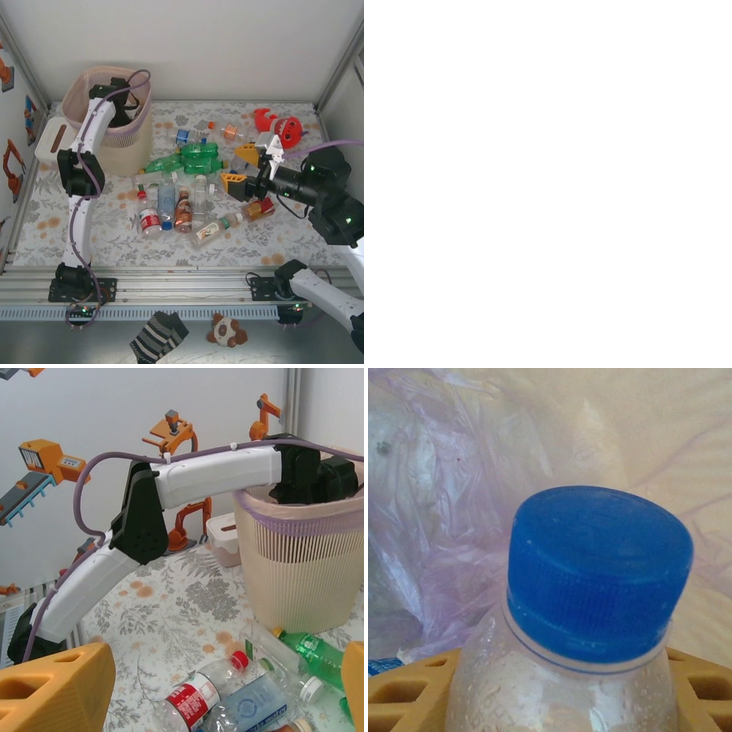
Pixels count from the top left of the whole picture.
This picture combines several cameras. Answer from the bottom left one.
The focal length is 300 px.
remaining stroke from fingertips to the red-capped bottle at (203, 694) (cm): 23.5
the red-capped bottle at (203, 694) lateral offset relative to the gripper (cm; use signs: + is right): -3.4
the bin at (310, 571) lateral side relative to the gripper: right
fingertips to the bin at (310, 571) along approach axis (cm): 34.8
